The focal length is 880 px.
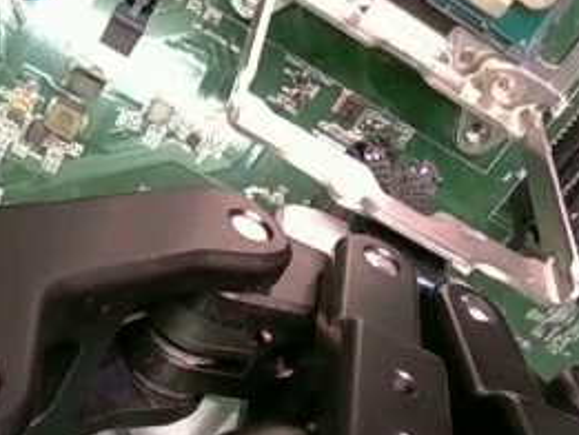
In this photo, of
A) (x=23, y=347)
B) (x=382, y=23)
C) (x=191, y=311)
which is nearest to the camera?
(x=23, y=347)

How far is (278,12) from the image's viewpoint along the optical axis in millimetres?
179

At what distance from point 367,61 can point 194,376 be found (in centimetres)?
9.3

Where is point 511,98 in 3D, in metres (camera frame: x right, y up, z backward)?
(0.046, 0.025, -0.182)

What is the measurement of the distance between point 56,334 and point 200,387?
2.6 centimetres

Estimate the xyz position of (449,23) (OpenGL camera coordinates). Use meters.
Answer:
(0.032, 0.039, -0.177)

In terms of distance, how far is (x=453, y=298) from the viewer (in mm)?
132

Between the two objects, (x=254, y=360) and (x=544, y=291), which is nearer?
(x=254, y=360)

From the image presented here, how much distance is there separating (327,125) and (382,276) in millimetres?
73

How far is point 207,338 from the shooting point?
113mm

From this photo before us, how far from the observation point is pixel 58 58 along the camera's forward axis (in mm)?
184

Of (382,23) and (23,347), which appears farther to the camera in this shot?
(382,23)

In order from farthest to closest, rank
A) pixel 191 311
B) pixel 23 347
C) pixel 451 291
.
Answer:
pixel 451 291
pixel 191 311
pixel 23 347

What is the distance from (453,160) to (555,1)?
4.1 centimetres

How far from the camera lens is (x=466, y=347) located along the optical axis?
0.12 metres

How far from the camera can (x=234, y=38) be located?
182mm

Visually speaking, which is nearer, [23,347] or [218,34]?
[23,347]

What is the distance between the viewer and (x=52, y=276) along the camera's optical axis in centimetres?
8.9

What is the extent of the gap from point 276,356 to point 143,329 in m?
0.02

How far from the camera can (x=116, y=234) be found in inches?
4.02

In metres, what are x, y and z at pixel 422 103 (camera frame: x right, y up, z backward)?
(0.029, 0.024, -0.188)

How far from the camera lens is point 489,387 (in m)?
0.11
